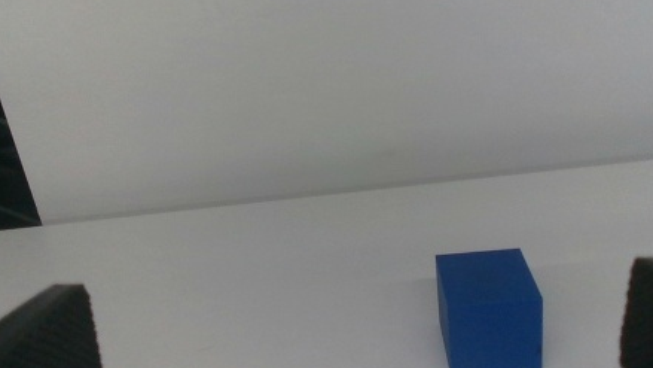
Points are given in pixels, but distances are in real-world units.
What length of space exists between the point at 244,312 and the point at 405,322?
109 mm

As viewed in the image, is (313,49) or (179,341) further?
(313,49)

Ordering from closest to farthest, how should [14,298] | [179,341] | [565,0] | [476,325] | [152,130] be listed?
[476,325], [179,341], [14,298], [565,0], [152,130]

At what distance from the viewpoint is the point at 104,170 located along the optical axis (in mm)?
639

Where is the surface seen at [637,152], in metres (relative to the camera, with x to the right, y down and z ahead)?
(0.295, -0.030, 0.636)

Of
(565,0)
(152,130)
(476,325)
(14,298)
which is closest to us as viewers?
(476,325)

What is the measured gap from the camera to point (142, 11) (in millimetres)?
574

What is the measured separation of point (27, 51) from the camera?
58.9 cm

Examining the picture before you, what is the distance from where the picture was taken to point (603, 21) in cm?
58.2

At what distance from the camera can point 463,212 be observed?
0.54 metres

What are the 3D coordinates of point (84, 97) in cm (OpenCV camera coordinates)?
(-21.7, -7.8, 60.7)

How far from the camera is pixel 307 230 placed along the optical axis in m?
0.55

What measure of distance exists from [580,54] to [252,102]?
298 millimetres

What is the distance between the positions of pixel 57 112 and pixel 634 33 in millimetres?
519

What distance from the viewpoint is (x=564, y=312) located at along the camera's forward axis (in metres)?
0.42

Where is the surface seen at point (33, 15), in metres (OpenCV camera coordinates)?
(-0.249, -0.143, 0.575)

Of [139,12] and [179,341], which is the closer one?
[179,341]

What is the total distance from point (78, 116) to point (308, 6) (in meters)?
0.23

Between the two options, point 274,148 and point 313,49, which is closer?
point 313,49

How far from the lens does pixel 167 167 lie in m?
0.64

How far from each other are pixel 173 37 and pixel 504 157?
0.32 metres

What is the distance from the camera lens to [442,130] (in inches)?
24.61

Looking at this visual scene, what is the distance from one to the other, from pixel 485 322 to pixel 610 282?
13.2 centimetres
